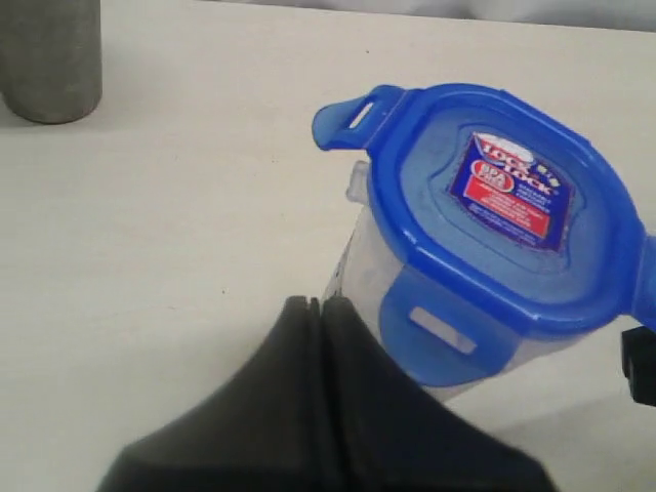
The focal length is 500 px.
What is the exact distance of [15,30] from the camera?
267 mm

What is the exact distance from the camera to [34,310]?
0.276 meters

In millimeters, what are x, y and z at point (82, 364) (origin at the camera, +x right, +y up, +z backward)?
(-127, -74, -266)

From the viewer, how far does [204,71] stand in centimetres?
41.6

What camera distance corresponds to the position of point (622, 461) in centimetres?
30.4

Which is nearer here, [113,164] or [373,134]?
[373,134]

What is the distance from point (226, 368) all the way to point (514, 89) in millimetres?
394

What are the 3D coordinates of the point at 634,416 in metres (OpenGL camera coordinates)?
(0.197, -0.123, -0.324)

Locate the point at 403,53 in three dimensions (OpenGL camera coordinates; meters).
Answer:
(0.076, 0.166, -0.498)

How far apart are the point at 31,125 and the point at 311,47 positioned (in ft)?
0.799

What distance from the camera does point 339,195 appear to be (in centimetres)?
37.4

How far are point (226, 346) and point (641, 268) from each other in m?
0.211

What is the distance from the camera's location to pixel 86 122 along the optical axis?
356mm

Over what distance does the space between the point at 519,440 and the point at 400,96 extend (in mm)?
227

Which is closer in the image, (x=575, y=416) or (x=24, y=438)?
(x=24, y=438)

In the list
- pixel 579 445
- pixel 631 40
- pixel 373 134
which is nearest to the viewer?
pixel 373 134

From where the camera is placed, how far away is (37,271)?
0.947 feet

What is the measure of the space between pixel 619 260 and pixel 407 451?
121 millimetres

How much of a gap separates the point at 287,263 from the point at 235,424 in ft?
0.865

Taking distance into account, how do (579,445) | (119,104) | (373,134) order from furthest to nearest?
(119,104), (579,445), (373,134)

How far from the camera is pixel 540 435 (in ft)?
0.991

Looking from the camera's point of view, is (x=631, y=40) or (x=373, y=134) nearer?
(x=373, y=134)

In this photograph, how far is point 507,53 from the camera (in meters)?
0.543
